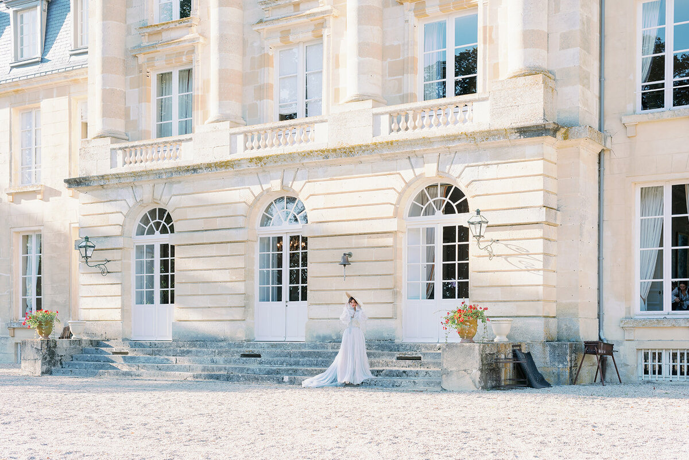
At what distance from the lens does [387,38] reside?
18109 millimetres

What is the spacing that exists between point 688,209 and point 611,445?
328 inches

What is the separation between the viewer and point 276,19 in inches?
763

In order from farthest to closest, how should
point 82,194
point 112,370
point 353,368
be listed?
point 82,194 > point 112,370 > point 353,368

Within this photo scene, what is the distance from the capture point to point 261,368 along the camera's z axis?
16.8 metres

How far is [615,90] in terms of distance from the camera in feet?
54.8

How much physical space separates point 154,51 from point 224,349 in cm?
729

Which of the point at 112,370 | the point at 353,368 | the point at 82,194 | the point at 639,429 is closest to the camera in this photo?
the point at 639,429

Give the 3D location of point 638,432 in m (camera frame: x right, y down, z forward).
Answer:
(3.06, 2.10, 9.59)

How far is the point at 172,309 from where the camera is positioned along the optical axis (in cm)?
2045

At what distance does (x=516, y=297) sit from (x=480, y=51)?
184 inches

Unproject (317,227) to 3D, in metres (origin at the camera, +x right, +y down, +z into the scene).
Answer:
(-0.52, -0.06, 18.11)

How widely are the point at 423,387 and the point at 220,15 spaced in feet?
31.2

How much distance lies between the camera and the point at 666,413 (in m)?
11.1

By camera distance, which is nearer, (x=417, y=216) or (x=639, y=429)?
(x=639, y=429)

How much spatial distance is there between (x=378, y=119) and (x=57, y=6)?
11.9 metres

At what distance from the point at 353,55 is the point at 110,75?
6.65 m

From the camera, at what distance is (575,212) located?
52.4 ft

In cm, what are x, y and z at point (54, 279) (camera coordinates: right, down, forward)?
(-751, 130, 2391)

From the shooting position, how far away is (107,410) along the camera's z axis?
471 inches

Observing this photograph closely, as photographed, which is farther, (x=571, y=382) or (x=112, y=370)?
(x=112, y=370)

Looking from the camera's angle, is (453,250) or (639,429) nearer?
(639,429)

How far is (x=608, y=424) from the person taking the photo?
1012 cm
